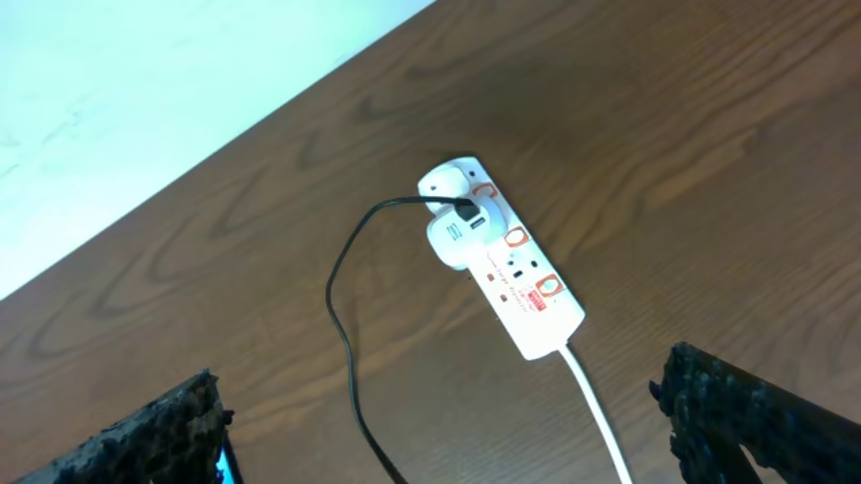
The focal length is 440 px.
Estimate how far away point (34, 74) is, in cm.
39.7
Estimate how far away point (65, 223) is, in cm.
55.5
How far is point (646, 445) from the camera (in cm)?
35.6
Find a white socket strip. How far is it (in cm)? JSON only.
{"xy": [525, 288], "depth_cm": 39.0}
